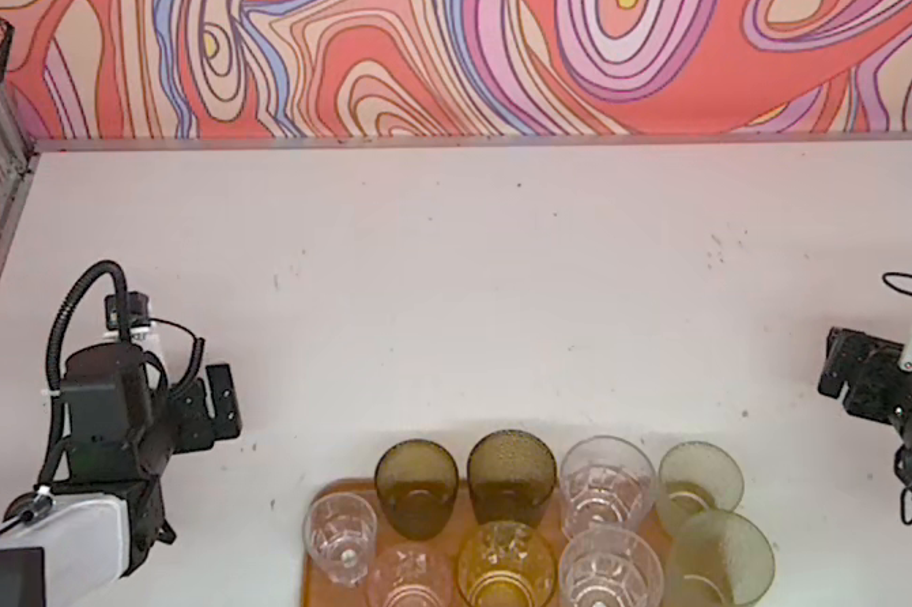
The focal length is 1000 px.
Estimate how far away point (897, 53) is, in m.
1.18
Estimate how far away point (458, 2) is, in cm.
112.2
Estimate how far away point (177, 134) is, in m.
1.27
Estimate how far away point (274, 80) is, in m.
1.20
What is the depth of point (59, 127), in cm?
125.1
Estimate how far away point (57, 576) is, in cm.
55.8
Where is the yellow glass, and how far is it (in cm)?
(507, 572), 87.9 cm
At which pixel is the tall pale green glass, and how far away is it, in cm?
(718, 566), 87.6 cm
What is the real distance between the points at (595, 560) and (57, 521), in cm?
43.9
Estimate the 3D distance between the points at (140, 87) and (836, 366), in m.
0.84
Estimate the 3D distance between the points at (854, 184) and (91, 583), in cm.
97.1
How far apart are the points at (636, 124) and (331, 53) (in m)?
0.39
